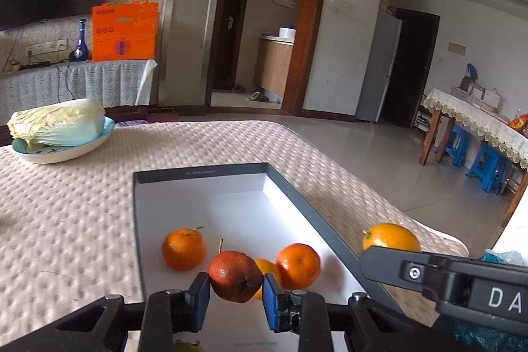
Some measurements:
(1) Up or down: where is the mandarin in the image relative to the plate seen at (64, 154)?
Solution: down
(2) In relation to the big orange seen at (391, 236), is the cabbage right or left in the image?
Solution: left
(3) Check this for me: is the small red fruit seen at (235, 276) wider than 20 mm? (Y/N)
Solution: Y
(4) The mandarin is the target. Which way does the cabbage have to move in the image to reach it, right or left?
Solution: right
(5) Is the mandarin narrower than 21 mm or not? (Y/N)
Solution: N
